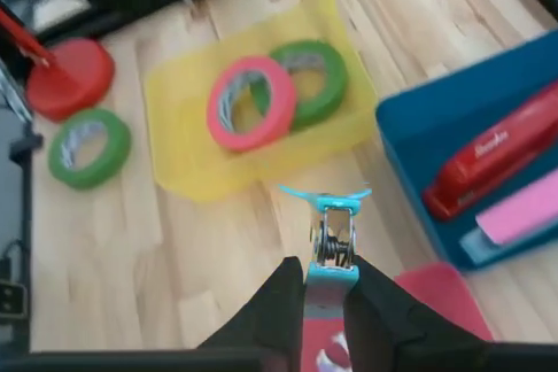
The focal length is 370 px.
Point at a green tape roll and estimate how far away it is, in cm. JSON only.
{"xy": [91, 122], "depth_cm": 54.0}
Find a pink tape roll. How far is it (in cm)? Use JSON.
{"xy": [255, 68], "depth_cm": 44.8}
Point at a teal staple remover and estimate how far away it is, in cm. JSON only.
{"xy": [331, 280], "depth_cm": 8.6}
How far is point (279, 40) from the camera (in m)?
0.500
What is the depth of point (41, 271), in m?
0.486
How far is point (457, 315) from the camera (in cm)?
30.4
